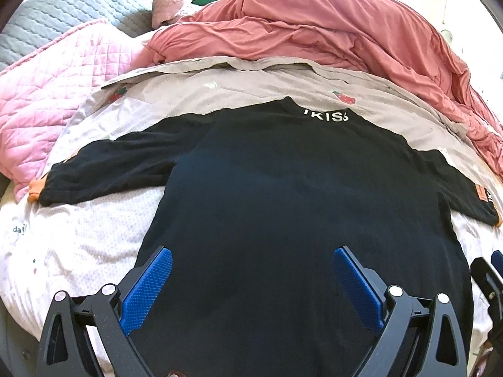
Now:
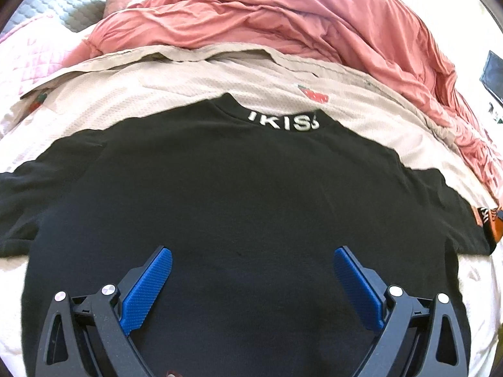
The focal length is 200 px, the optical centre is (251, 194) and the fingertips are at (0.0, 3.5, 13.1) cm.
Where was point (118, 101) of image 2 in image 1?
[207, 97]
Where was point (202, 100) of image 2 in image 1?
[273, 100]
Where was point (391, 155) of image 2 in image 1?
[399, 140]
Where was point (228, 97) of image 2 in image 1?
[289, 99]
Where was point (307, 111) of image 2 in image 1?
[340, 109]
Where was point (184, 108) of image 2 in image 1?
[263, 104]
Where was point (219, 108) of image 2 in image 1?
[286, 106]
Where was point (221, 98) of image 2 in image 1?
[284, 99]
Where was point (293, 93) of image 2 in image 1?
[330, 97]
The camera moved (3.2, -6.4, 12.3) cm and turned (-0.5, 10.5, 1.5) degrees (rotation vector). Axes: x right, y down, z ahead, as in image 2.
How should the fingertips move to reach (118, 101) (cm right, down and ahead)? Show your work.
In image 1: (207, 97)
Lens distortion: too large to triangulate
Depth by eye: about 21.6 cm
Right of the camera: about -19.1 cm
Down from the camera: about -13.4 cm
Offset = (right, down, depth) - fingertips = (-19.1, -13.4, 21.6) - (0.0, 3.5, 13.1) = (-19.1, -16.9, 8.5) cm
Between the fingers? no
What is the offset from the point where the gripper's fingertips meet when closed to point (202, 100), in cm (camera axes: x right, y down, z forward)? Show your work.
In image 1: (273, 100)
Lens distortion: too large to triangulate
Depth by eye: about 21.0 cm
Right of the camera: about -5.8 cm
Down from the camera: about -11.1 cm
Offset = (right, down, depth) - fingertips = (-5.8, -11.1, 21.0) - (0.0, 3.5, 13.1) = (-5.8, -14.6, 7.9) cm
Between the fingers? no
